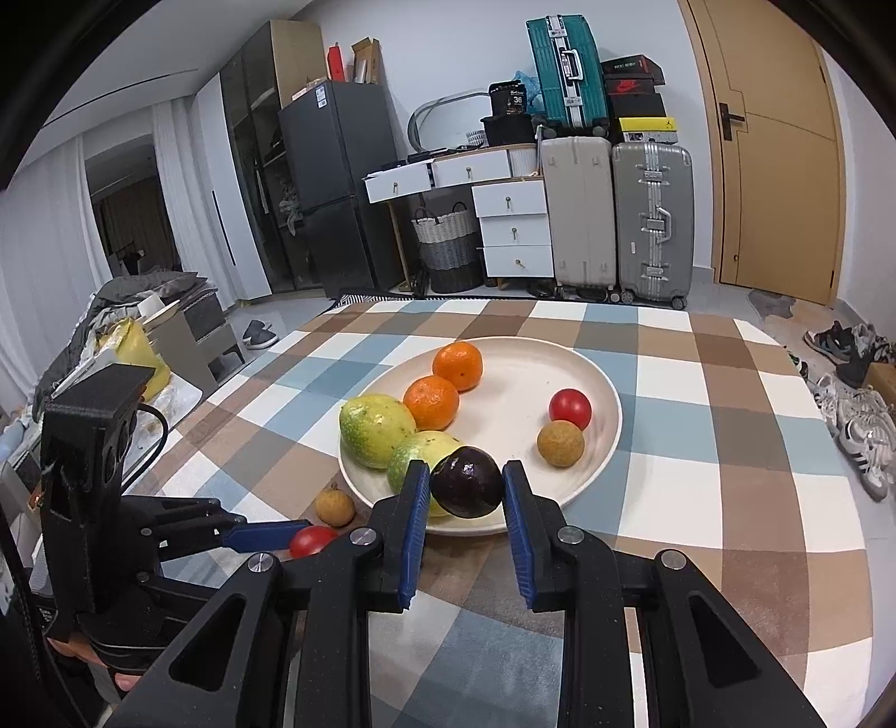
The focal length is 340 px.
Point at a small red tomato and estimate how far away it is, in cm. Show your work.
Position in the image: (570, 405)
Edge pixels: (550, 400), (591, 414)
Size in pixels = √((591 - 550)² + (414 - 400)²) = 43 px
Actual size ≈ 2.8 cm
Distance = focal length · actual size / size in pixels = 340 · 2.8 / 43 = 22.1 cm
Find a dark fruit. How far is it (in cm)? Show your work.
Position in the image: (465, 481)
Edge pixels: (447, 456), (487, 513)
Size in pixels = √((487 - 447)² + (513 - 456)²) = 70 px
Actual size ≈ 2.4 cm
Distance = focal length · actual size / size in pixels = 340 · 2.4 / 70 = 11.7 cm
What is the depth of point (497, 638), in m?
0.13
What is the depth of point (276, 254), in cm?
231.2
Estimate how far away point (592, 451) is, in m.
0.21
